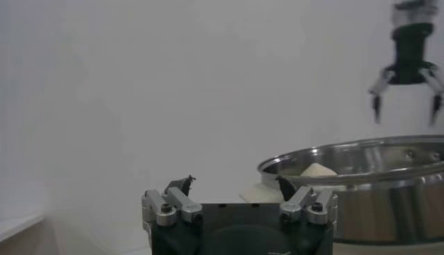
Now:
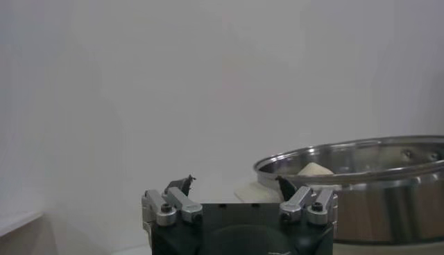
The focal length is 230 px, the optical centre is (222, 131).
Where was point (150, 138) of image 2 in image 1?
[152, 139]
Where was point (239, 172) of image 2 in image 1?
[241, 173]
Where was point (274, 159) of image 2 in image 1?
[277, 160]
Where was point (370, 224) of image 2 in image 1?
[375, 225]
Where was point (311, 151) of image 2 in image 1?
[315, 151]
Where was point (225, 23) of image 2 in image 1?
[225, 24]
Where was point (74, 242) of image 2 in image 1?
[76, 244]
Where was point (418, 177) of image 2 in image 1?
[423, 178]
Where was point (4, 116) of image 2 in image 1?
[6, 118]
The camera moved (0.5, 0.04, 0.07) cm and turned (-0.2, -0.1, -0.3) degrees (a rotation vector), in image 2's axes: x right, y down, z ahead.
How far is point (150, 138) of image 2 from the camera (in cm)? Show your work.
Match in image 1: (152, 139)
Lens distortion: small
With the camera's turn undone = (152, 139) rotated by (0.2, 0.1, 0.3) degrees = (152, 138)
Parallax in x = 152 - 150 = 2 px, too small to triangulate
Estimated depth ≈ 63.9 cm
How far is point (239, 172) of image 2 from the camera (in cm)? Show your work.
Match in image 1: (241, 173)
Lens distortion: small
With the camera's turn undone = (241, 173) rotated by (0.2, 0.1, 0.3) degrees = (241, 172)
Parallax in x = 241 - 239 = 2 px, too small to triangulate
Estimated depth ≈ 68.1 cm
